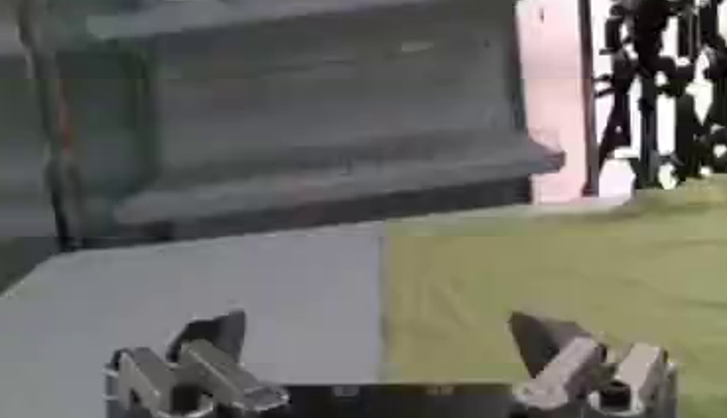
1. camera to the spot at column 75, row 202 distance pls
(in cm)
Around 116.6 centimeters
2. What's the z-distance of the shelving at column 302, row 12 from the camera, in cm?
Around 118.8 centimeters
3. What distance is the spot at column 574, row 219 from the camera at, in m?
Around 0.690 meters
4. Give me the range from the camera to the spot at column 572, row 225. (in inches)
Around 26.4 inches
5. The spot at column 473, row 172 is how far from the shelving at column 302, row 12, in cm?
Around 45.3 centimeters
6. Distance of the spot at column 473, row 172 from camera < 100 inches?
Yes
